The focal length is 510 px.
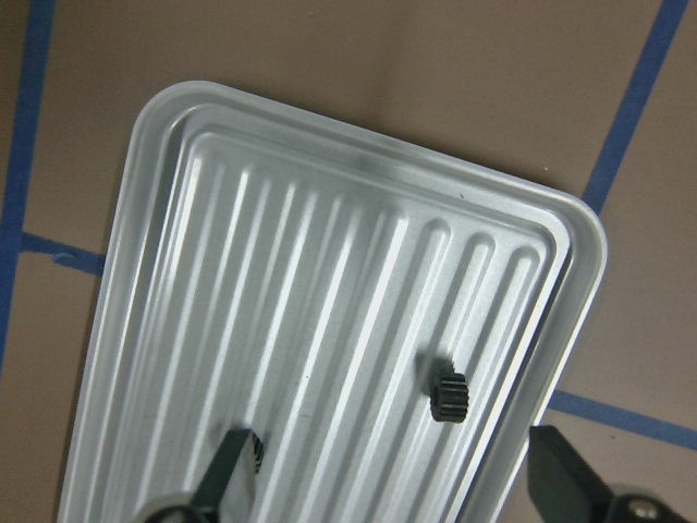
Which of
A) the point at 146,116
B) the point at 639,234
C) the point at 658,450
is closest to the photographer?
the point at 146,116

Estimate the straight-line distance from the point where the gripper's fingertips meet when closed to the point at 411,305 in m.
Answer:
0.078

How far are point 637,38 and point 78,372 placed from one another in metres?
0.283

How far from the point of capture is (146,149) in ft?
0.682

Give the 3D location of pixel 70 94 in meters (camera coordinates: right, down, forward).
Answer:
(-0.116, -0.069, 0.208)

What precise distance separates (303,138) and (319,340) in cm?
9.0

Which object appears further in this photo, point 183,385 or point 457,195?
point 183,385

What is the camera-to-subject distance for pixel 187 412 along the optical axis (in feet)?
0.789

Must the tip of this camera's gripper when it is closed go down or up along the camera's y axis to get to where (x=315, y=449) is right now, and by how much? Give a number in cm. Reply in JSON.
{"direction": "down", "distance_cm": 3.3}

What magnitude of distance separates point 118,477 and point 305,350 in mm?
115

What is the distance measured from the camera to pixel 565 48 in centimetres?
20.2

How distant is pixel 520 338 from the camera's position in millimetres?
230

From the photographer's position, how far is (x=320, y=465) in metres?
0.246

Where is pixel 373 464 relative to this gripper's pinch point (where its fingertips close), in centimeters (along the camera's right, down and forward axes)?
(-0.1, 4.1, 8.5)

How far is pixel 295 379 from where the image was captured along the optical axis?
236 millimetres

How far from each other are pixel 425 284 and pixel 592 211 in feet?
0.245

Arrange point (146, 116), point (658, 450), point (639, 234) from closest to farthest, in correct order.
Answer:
point (146, 116) < point (639, 234) < point (658, 450)

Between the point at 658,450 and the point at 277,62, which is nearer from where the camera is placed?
the point at 277,62

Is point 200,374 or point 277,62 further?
point 200,374

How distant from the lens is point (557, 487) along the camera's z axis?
0.126m

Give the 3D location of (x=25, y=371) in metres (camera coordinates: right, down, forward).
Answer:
(-0.153, 0.052, 0.238)

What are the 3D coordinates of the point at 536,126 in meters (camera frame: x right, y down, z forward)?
(0.077, -0.056, 0.209)

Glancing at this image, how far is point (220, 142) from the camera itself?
21.1 centimetres

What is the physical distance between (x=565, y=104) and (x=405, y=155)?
0.069m

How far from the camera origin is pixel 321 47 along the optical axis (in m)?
0.203

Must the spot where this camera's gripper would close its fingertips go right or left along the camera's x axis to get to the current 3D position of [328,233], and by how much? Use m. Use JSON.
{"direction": "left", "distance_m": 0.021}
